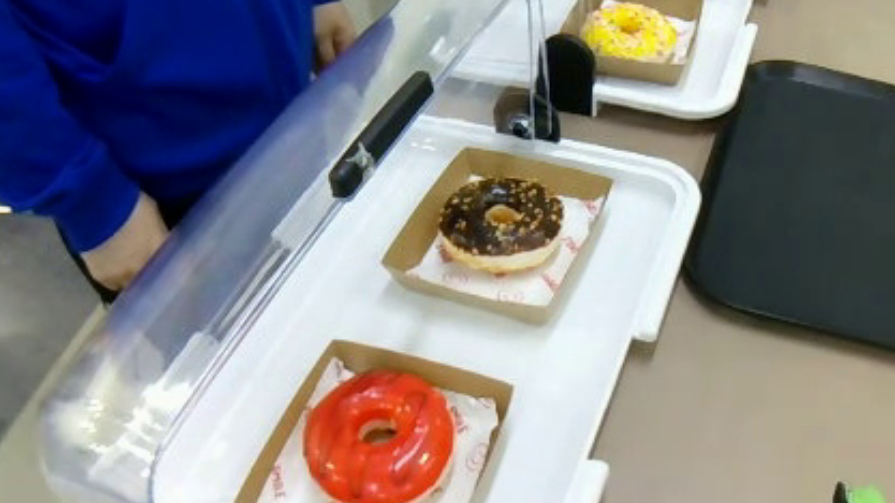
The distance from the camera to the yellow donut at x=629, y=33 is 29.6 inches.
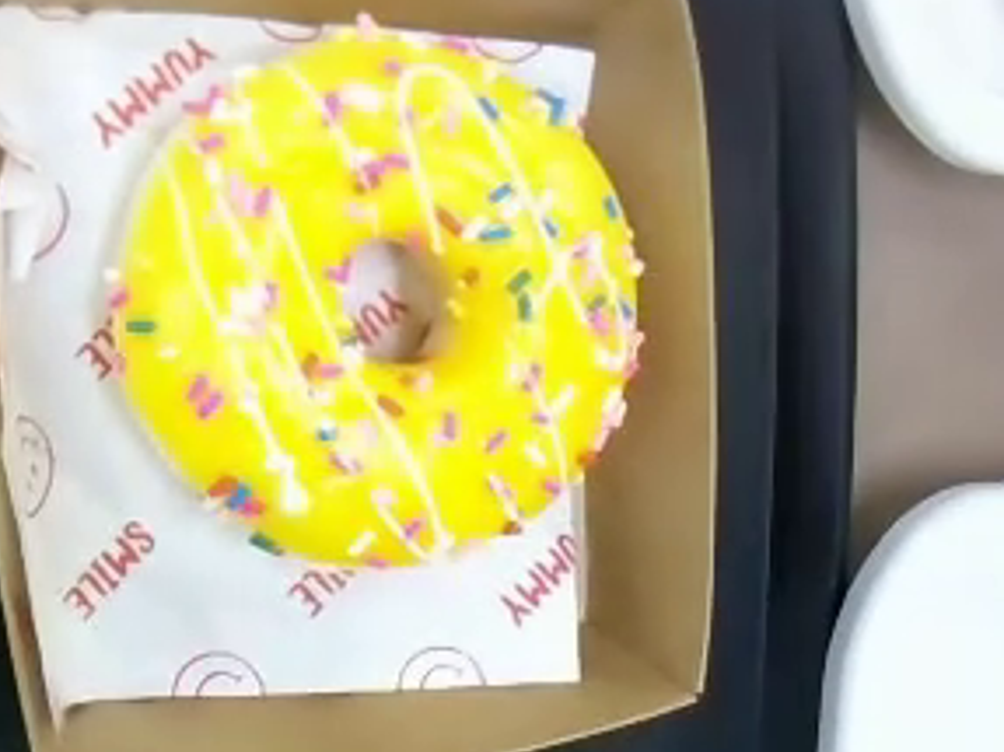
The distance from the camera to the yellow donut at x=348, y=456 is 8.1 inches.
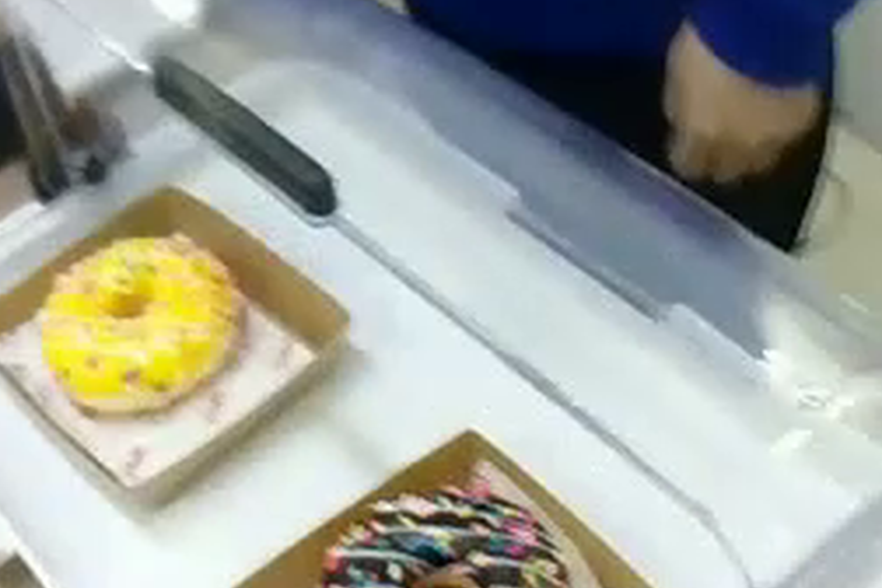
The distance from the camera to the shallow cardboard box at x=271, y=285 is 22.8 inches.
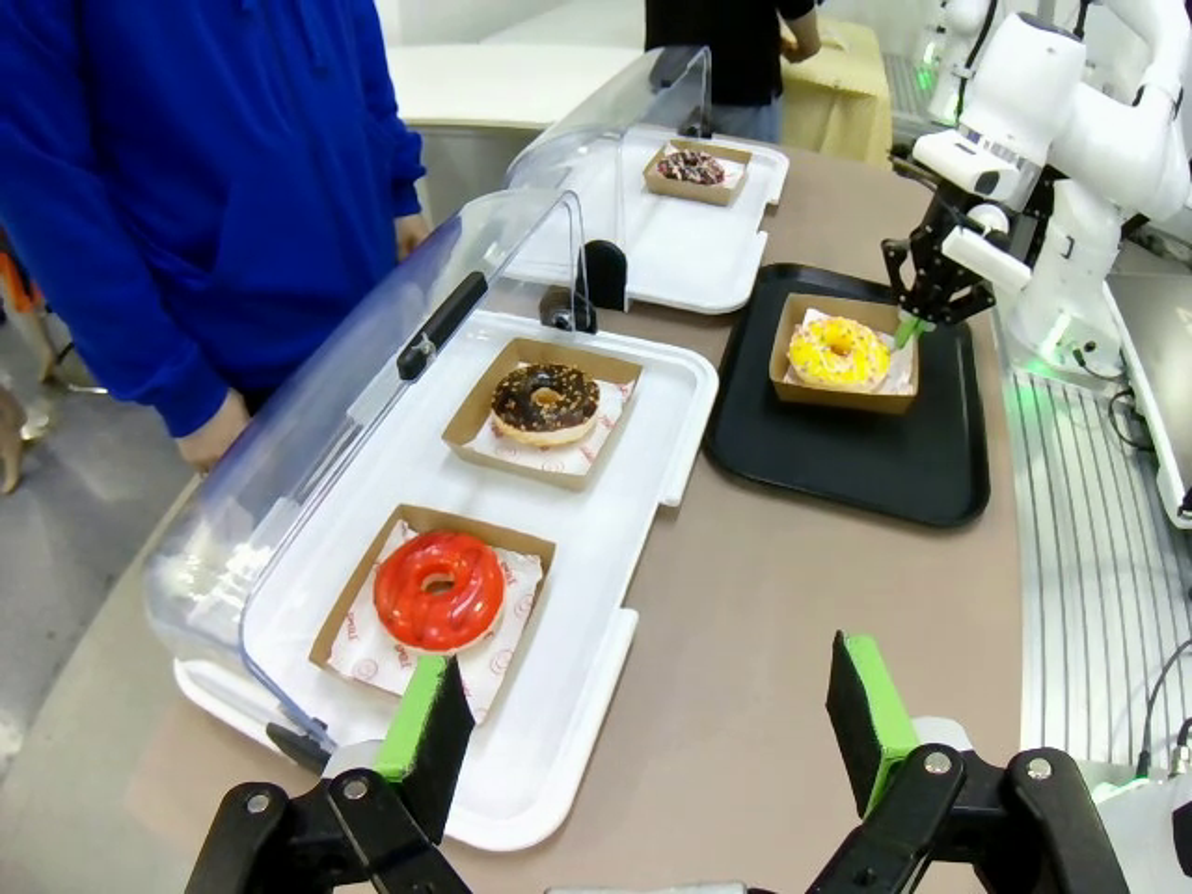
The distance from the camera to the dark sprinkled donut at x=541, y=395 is 23.0 inches.
